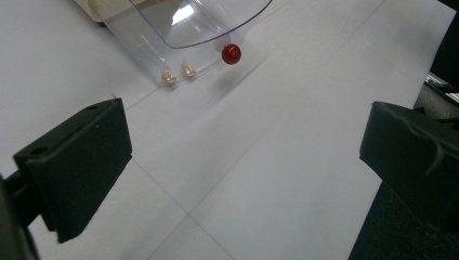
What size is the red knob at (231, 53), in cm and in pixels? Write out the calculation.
True size ~ 1.8 cm
Endpoints: (224, 61), (239, 46)
Size in the image = sqrt((239 - 224)**2 + (61 - 46)**2) = 21 px
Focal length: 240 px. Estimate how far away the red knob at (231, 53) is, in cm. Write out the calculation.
Depth = focal length * true size / size in the image = 240 * 1.8 / 21 = 20.6 cm
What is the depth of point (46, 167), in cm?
5.3
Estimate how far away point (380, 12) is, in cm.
35.8
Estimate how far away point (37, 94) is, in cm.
17.7
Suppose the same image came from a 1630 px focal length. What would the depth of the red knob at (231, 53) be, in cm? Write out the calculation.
Depth = focal length * true size / size in the image = 1630 * 1.8 / 21 = 139.7 cm
